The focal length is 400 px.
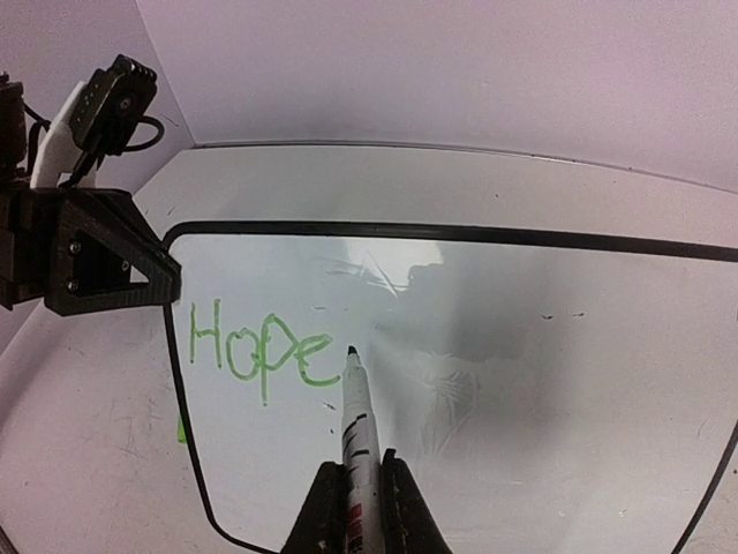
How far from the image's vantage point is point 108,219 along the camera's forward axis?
17.1cm

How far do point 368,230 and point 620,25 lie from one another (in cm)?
46.9

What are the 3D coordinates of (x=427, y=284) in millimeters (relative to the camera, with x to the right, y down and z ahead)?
(26, 2, 153)

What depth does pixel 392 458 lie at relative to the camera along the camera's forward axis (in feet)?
0.29

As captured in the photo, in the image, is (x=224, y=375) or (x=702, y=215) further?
(x=702, y=215)

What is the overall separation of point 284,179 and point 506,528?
20.97 inches

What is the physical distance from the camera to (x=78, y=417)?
350 millimetres

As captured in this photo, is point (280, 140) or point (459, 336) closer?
point (459, 336)

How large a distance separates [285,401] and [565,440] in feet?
0.43

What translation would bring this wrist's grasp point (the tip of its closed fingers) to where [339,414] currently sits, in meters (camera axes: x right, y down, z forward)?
(-0.012, 0.011, 0.080)

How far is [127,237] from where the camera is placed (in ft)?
0.56

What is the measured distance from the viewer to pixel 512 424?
0.520 feet

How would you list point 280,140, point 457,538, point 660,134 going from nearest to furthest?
1. point 457,538
2. point 660,134
3. point 280,140

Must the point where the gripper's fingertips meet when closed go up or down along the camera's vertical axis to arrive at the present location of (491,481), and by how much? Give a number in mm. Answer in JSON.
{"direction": "down", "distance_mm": 46}

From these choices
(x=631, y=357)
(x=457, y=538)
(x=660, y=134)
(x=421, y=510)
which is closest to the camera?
(x=421, y=510)

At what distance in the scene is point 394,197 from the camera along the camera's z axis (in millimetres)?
493

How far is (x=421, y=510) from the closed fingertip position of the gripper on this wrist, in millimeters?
28

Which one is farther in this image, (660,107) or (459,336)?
(660,107)

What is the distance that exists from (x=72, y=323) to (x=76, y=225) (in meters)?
0.41

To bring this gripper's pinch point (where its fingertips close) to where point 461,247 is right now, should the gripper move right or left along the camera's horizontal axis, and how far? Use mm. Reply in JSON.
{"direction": "right", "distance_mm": 36}

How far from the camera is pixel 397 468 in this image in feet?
0.28

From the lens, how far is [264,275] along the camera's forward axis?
16.6 cm

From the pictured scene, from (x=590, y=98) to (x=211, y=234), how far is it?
0.51m

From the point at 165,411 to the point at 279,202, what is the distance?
31.8cm

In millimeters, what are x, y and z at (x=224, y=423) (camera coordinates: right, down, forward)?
(-71, 75, 191)

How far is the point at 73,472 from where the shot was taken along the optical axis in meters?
0.30

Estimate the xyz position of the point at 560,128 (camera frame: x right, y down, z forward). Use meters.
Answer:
(0.287, -0.215, 0.493)
